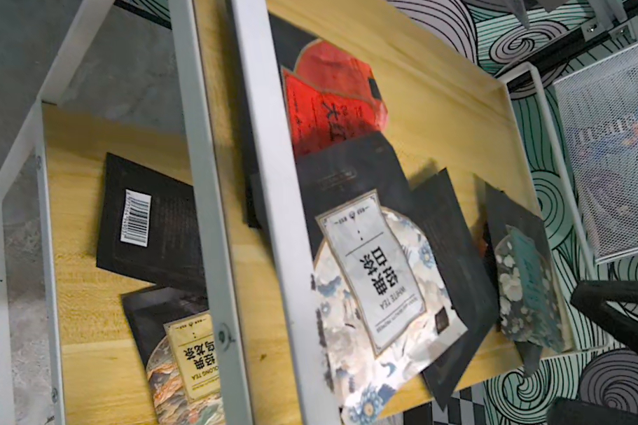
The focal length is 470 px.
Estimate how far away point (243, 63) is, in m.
0.132
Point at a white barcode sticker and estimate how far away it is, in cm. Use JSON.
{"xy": [139, 201], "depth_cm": 31.0}
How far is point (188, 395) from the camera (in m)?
0.300
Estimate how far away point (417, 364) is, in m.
0.185
